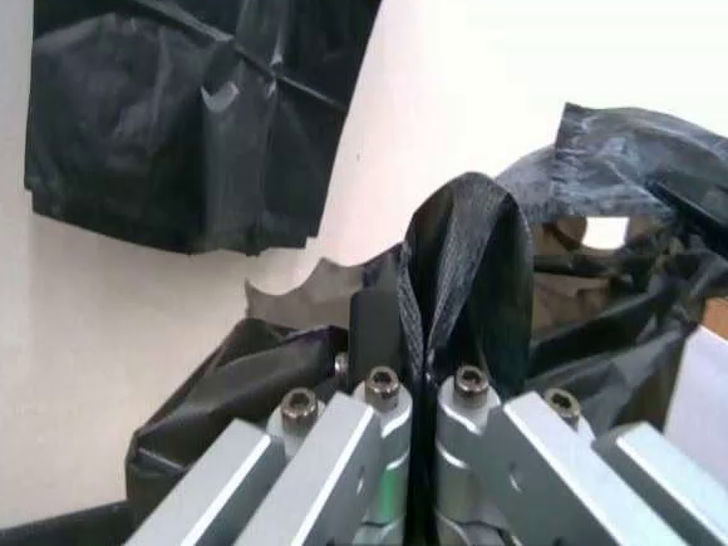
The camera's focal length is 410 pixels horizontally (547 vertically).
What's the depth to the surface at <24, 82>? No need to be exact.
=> Around 0.32m.
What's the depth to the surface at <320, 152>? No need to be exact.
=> Around 0.45m.
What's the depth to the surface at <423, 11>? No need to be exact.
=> Around 0.50m.
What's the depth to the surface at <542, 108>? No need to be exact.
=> Around 0.71m.
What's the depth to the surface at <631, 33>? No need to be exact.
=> Around 0.80m.
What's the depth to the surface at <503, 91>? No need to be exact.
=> Around 0.64m.
